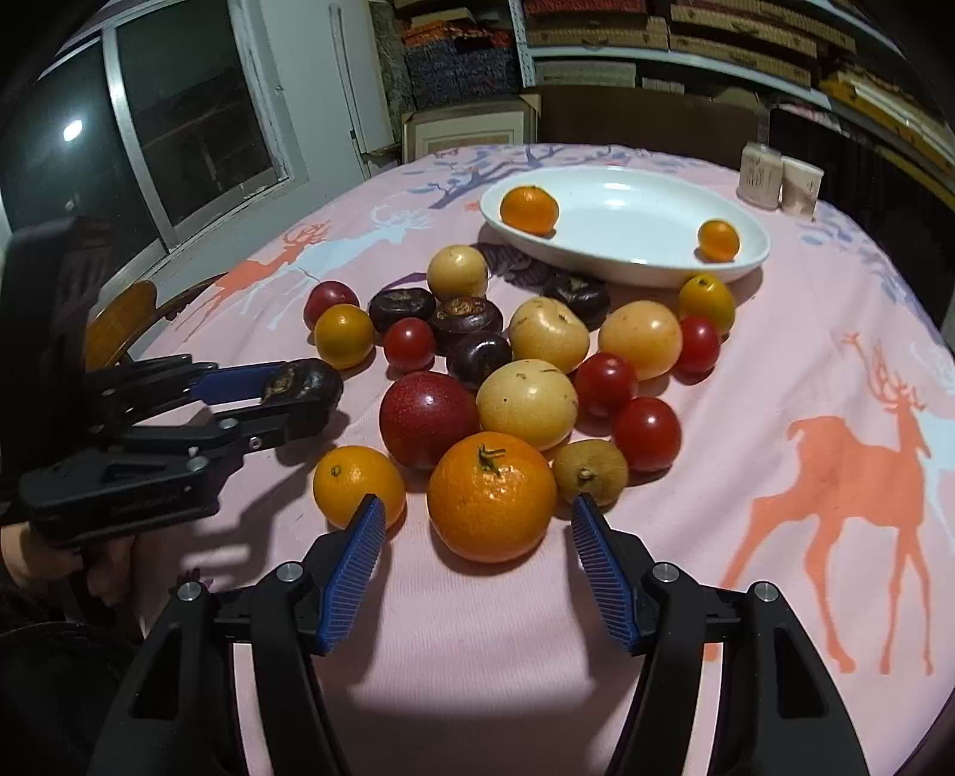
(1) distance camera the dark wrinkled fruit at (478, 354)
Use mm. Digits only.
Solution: 176
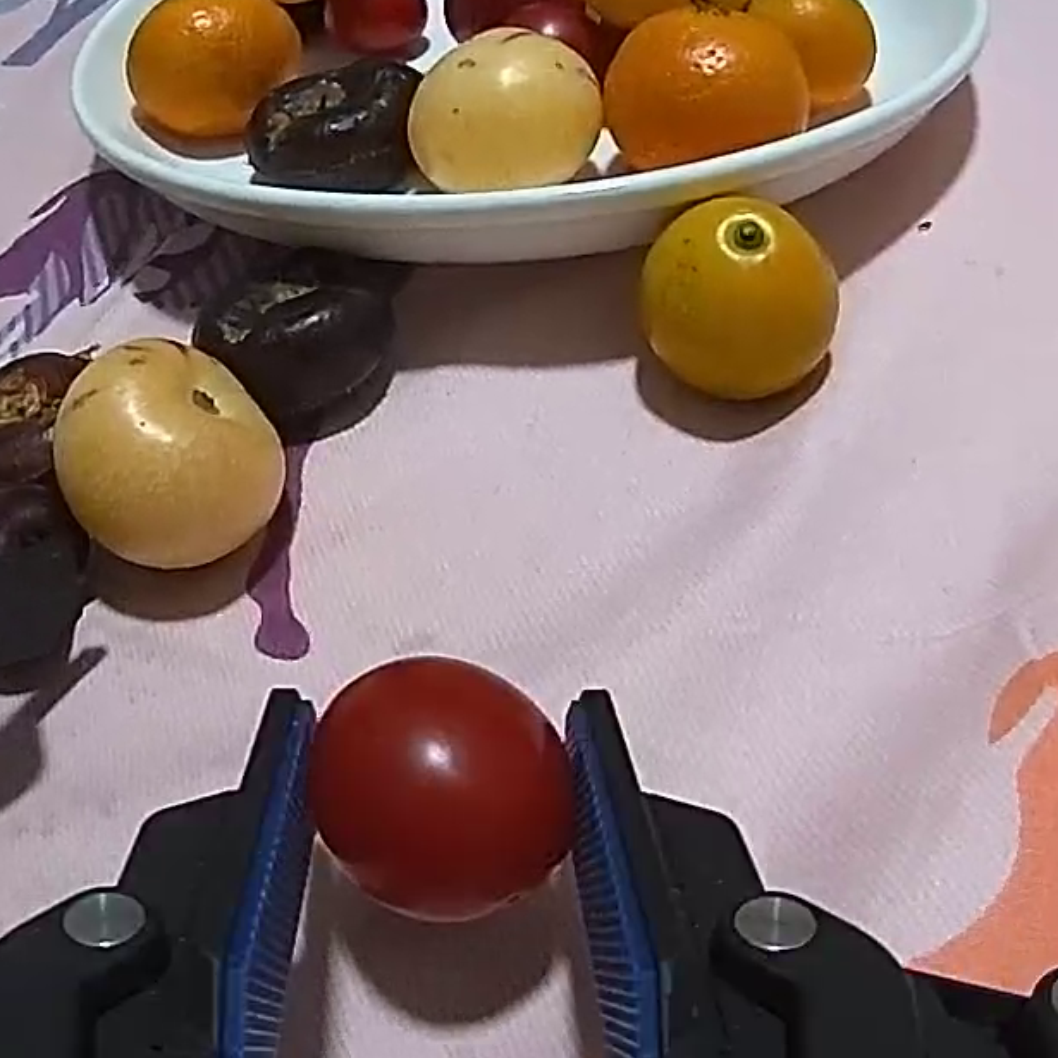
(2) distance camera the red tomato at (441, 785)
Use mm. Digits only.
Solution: 105
